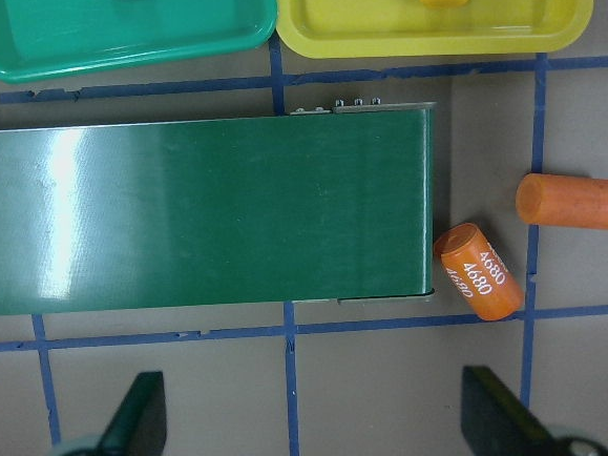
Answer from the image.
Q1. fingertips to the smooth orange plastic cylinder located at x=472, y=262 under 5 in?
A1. No

